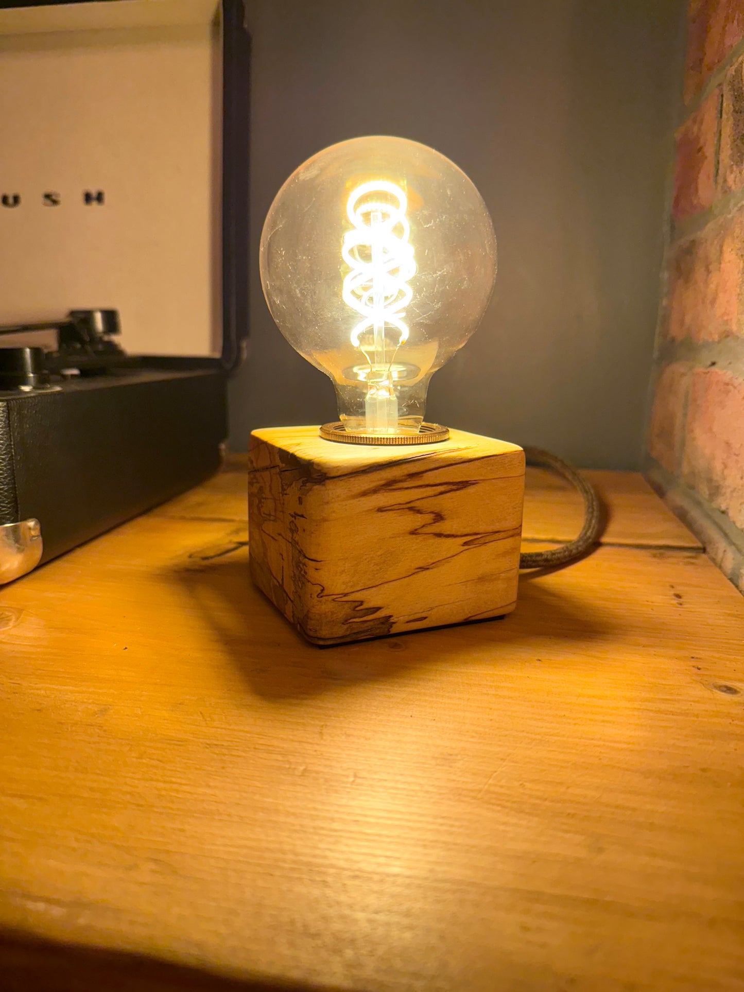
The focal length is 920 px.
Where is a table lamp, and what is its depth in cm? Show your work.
Pixel: (380, 355)
Edges: (376, 137), (388, 633)
Size in pixels = √((388 - 376)² + (633 - 137)²) = 496 px
Physical size ≈ 19.0 cm
Depth = focal length · physical size / size in pixels = 920 · 19.0 / 496 = 35.2 cm
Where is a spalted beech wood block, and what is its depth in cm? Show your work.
Pixel: (383, 532)
Edges: (250, 528), (520, 534)
Size in pixels = √((520 - 250)² + (534 - 528)²) = 270 px
Physical size ≈ 9.4 cm
Depth = focal length · physical size / size in pixels = 920 · 9.4 / 270 = 32.0 cm
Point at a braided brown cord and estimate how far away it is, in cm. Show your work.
Pixel: (589, 515)
Edges: (566, 462), (567, 563)
Size in pixels = √((567 - 566)² + (563 - 462)²) = 101 px
Physical size ≈ 4.7 cm
Depth = focal length · physical size / size in pixels = 920 · 4.7 / 101 = 42.8 cm
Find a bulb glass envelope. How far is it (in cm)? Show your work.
Pixel: (379, 274)
Edges: (376, 137), (379, 434)
Size in pixels = √((379 - 376)² + (434 - 137)²) = 297 px
Physical size ≈ 11.7 cm
Depth = focal length · physical size / size in pixels = 920 · 11.7 / 297 = 36.2 cm
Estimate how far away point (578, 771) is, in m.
0.250
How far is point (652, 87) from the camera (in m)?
0.558
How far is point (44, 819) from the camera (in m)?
0.230
